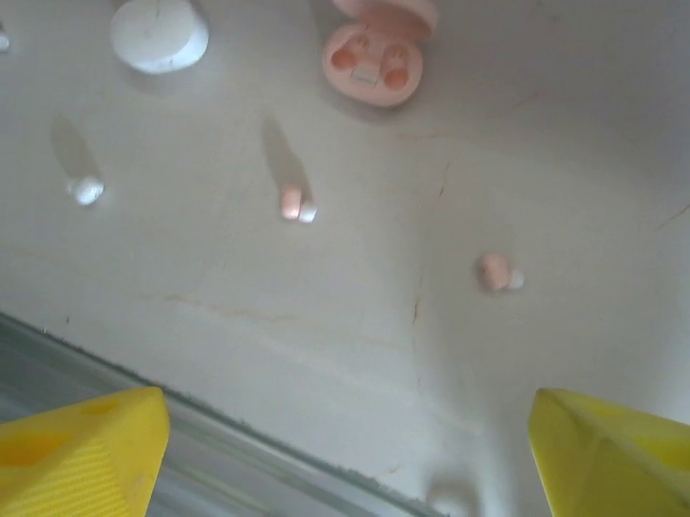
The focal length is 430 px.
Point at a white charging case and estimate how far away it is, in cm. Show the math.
Position in the image: (160, 33)
Edge pixels: (110, 37), (208, 37)
Size in the image = 208 − 110 = 98 px
Physical size ≈ 6.0 cm
Depth = focal length × physical size ÷ size in the image = 430 × 6.0 ÷ 98 = 26.3 cm
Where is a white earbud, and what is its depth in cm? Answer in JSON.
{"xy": [84, 190], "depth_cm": 29.2}
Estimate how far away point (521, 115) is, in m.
0.245
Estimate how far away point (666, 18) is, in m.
0.228
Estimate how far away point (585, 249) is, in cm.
24.3
